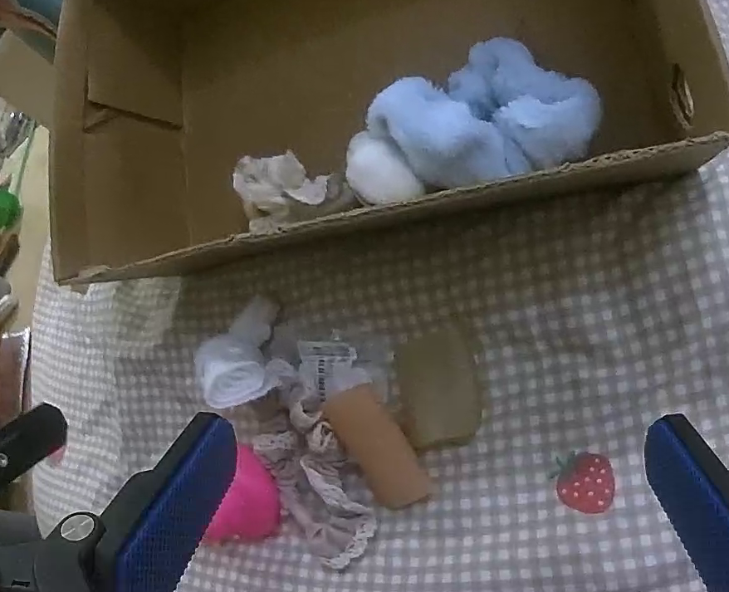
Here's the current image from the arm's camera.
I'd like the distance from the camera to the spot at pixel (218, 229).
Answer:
Roughly 0.294 m.
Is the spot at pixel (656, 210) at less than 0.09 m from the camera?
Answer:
No.
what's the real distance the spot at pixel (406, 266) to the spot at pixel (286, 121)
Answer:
Roughly 0.122 m.
